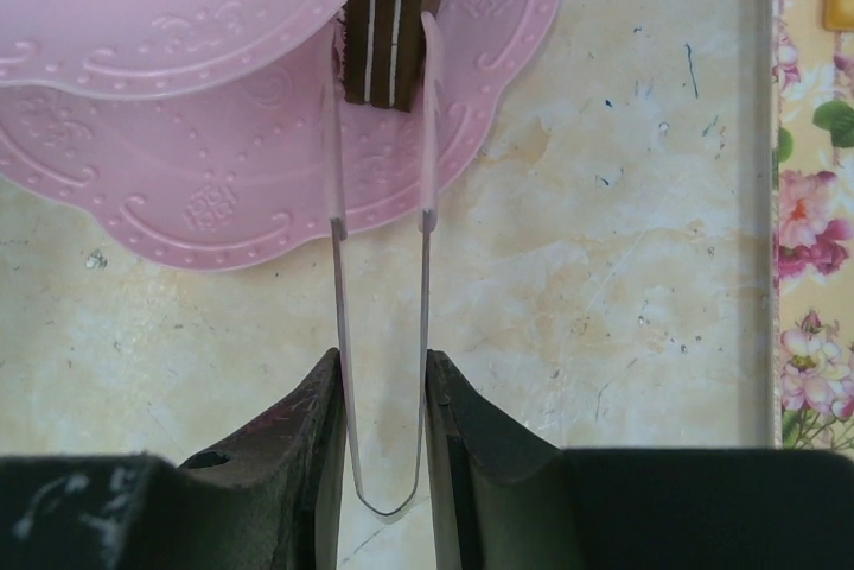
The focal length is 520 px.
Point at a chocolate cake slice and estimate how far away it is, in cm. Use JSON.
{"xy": [384, 38], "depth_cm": 19.6}
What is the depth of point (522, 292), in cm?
21.7
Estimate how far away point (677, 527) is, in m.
0.031
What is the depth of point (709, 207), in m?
0.216
